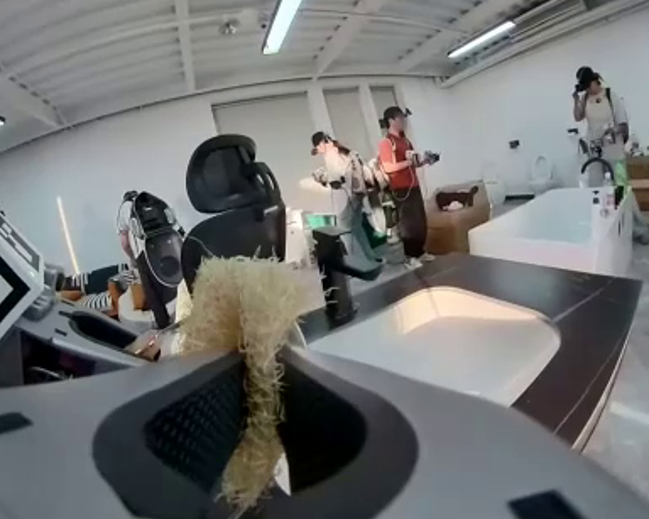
Could you estimate how far the straw-coloured scrubber is from the camera (m)? Digits only. Write None for anything that's not in the picture. Answer: 0.09
What's the range from the camera to point [347, 283] (m)? Digits only. Answer: 0.51
